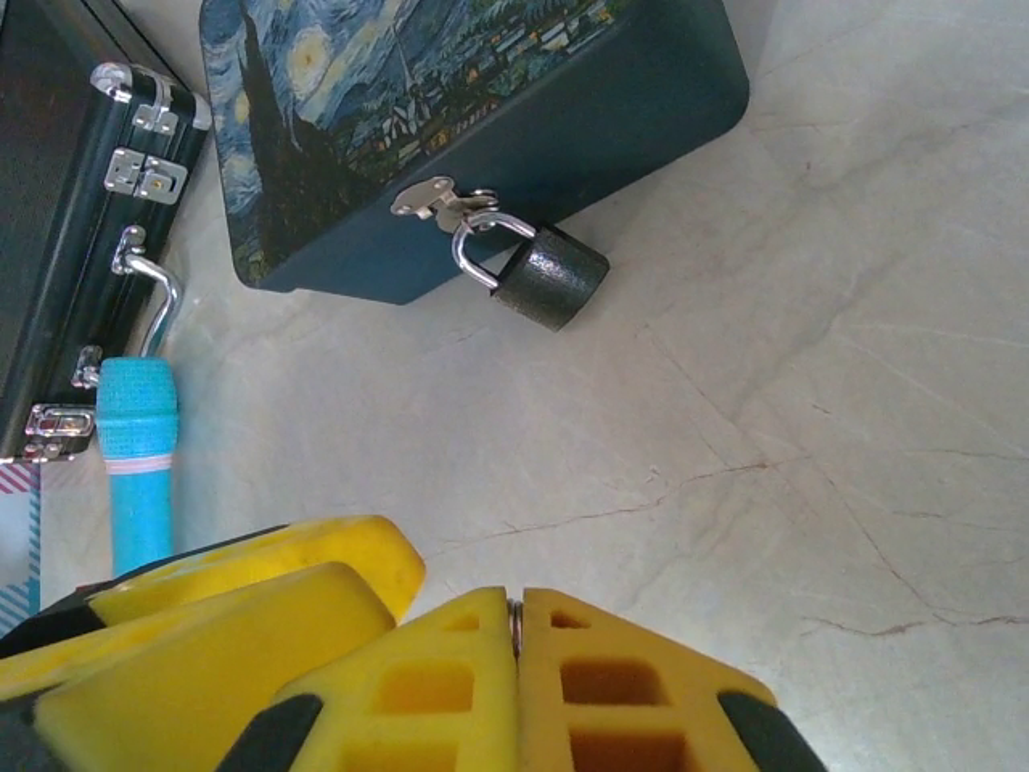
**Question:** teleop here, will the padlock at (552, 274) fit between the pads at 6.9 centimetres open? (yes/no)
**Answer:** yes

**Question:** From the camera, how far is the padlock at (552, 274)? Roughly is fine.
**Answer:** 21 centimetres

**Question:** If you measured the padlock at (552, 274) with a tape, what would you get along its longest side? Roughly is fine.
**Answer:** 5 centimetres

